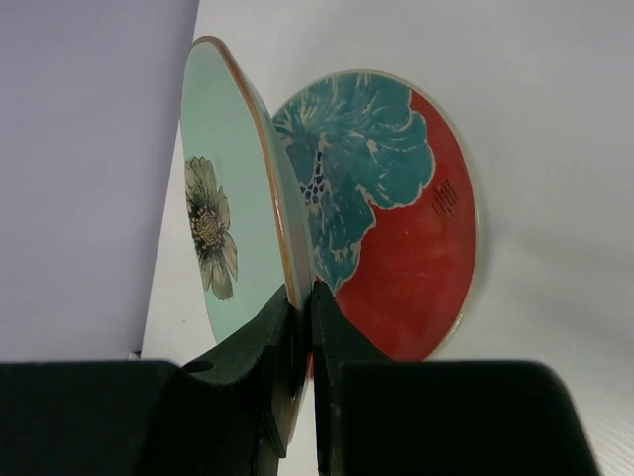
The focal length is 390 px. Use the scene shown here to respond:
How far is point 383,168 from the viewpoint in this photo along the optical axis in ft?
0.796

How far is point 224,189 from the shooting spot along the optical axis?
0.701 feet

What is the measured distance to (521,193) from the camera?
197 mm

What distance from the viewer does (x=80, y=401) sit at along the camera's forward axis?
0.032m

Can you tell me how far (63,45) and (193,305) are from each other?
12.00 inches

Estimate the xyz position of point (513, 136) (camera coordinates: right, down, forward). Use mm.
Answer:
(100, -54, 200)

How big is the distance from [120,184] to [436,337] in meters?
0.439

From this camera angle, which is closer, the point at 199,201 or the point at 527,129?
the point at 527,129

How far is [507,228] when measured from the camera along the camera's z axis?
202mm

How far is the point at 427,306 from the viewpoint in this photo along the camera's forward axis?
0.216m

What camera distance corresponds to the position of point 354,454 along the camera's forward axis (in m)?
0.029

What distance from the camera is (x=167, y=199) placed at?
49.8 cm

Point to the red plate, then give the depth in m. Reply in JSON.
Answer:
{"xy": [396, 239], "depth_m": 0.238}

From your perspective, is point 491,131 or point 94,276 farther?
point 94,276

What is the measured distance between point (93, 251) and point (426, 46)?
1.522 feet

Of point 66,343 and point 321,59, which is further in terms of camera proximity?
point 66,343

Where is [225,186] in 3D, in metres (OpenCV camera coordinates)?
(-0.050, -0.029, 0.211)
